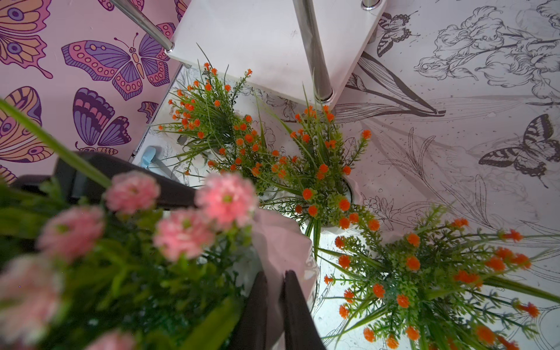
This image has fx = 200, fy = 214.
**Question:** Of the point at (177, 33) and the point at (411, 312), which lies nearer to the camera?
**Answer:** The point at (411, 312) is closest.

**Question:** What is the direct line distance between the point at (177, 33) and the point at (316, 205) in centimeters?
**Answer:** Estimated: 59.2 centimetres.

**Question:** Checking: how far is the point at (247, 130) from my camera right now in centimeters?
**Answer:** About 25.3 centimetres.

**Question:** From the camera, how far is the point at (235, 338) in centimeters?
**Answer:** Close to 6.1 centimetres.

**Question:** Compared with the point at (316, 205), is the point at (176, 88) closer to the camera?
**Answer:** no

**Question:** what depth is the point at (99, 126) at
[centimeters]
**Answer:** Approximately 57.0 centimetres.

